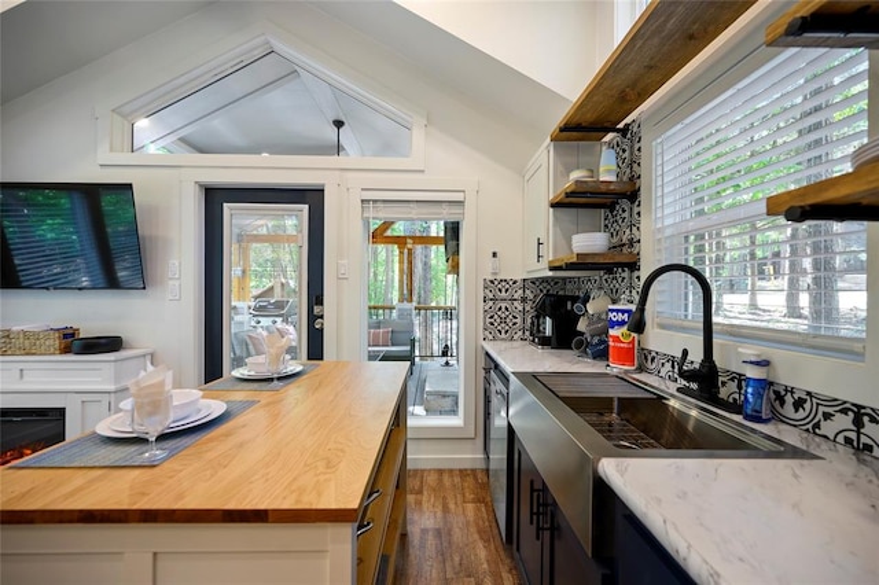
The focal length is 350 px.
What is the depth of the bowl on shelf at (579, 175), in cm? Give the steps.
Edge pixels: (568, 176), (593, 173)
Actual size ≈ 12.8 cm
Apparent size = √((593 - 568)² + (176 - 173)²) = 25 px
Depth = focal length × actual size / apparent size = 350 × 12.8 / 25 = 179.2 cm
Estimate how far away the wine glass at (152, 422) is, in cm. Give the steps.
Edge pixels: (153, 395), (149, 461)
Actual size ≈ 14.7 cm
Apparent size = √((153 - 149)² + (461 - 395)²) = 66 px
Depth = focal length × actual size / apparent size = 350 × 14.7 / 66 = 78.0 cm
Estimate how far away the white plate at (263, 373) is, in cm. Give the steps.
Edge pixels: (231, 375), (304, 368)
Actual size ≈ 30.8 cm
Apparent size = √((304 - 231)² + (375 - 368)²) = 73 px
Depth = focal length × actual size / apparent size = 350 × 30.8 / 73 = 147.7 cm
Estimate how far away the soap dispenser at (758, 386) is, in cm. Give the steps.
Edge pixels: (757, 358), (756, 422)
Actual size ≈ 18.1 cm
Apparent size = √((757 - 756)² + (422 - 358)²) = 64 px
Depth = focal length × actual size / apparent size = 350 × 18.1 / 64 = 99.0 cm
